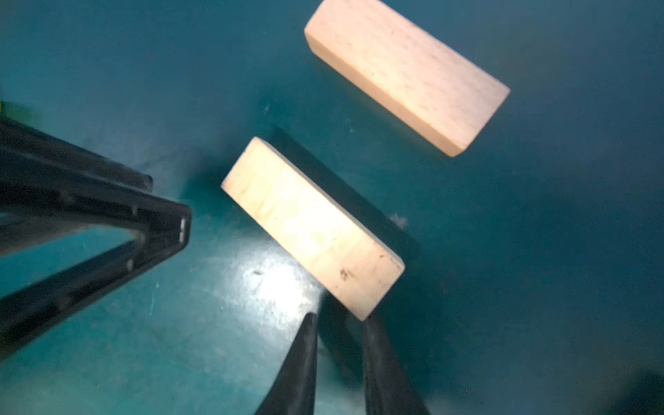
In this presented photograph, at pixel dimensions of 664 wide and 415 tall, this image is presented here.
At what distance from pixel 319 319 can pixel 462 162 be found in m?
0.09

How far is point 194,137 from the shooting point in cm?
11.8

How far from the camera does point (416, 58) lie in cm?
8.6

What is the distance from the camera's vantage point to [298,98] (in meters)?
0.11

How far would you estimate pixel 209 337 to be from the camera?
11.2 centimetres

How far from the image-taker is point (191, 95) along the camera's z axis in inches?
4.68

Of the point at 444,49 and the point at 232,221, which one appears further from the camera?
the point at 232,221

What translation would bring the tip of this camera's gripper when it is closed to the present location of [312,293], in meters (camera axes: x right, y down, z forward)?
(-0.008, -0.007, 0.010)

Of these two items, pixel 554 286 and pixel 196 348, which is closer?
pixel 554 286

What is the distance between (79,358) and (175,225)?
0.11m

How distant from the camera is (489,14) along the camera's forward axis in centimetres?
9.6

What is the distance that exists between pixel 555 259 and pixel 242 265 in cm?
13.0

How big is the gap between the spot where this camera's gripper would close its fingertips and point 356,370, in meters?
0.03

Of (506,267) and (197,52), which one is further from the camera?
(197,52)

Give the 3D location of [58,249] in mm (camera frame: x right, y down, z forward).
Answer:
(-154, 31, 130)

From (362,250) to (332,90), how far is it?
6.8cm

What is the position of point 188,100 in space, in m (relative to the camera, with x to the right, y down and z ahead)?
(-0.074, -0.043, 0.119)

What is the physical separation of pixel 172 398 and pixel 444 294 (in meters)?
0.14

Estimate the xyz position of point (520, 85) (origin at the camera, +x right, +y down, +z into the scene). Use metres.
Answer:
(0.075, -0.040, 0.093)

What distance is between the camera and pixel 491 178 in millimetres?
93

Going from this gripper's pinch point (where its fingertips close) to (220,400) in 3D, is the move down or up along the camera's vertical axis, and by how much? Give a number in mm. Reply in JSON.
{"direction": "down", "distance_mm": 42}

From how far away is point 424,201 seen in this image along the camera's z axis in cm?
9.7

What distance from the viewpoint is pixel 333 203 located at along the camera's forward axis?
9.2 centimetres

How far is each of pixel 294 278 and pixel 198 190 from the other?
0.06 metres

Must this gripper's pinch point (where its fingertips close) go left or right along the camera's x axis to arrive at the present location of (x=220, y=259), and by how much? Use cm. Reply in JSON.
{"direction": "left", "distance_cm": 5.4}
